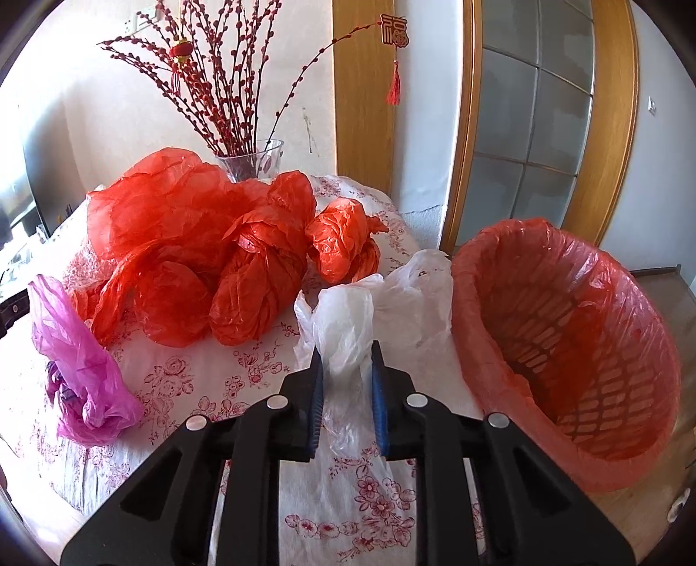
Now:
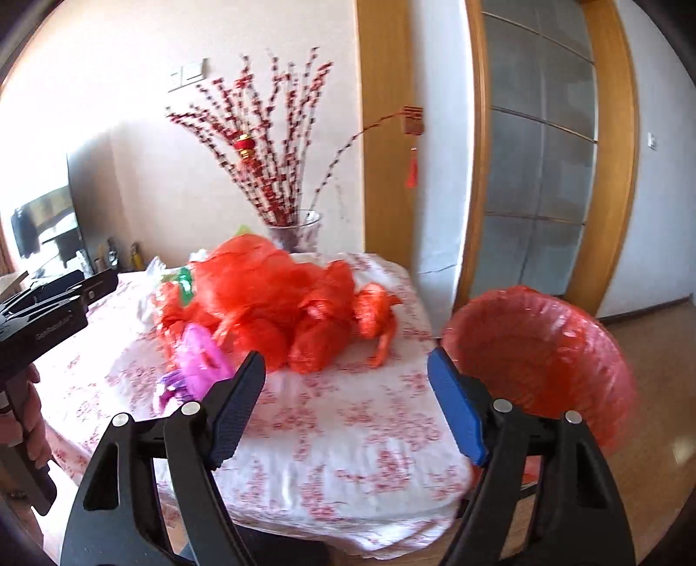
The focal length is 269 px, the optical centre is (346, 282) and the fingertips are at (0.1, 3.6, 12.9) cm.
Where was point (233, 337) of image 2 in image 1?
[131, 294]
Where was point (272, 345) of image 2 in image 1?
[184, 301]
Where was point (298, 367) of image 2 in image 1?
[222, 333]
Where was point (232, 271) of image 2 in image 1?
[139, 198]
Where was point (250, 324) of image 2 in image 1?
[155, 271]
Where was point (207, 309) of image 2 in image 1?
[104, 255]
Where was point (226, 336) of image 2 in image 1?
[122, 293]
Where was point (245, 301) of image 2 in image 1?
[152, 236]
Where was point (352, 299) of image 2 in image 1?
[308, 223]
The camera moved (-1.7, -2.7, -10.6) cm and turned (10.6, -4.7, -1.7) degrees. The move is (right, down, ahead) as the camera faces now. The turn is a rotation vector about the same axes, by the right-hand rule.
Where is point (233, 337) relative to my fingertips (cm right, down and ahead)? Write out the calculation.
Same point in image 1: (131, 294)
Lens distortion: too large to triangulate
Estimated depth ≈ 24.5 cm
Right of the camera ≈ -11.2 cm
Down from the camera ≈ 5.4 cm
From the fingertips = (right, down, depth) - fingertips = (-11.2, 5.4, 24.5) - (0.1, 3.6, 12.9) = (-11.3, 1.8, 11.6) cm
Would closing now pinch that exact spot? no
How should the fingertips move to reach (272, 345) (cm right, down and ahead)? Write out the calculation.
Same point in image 1: (184, 301)
Lens distortion: too large to triangulate
Estimated depth ≈ 25.8 cm
Right of the camera ≈ -7.5 cm
Down from the camera ≈ 6.3 cm
From the fingertips = (right, down, depth) - fingertips = (-7.5, 6.3, 25.8) - (0.1, 3.6, 12.9) = (-7.6, 2.7, 12.9) cm
Would closing now pinch that exact spot? no
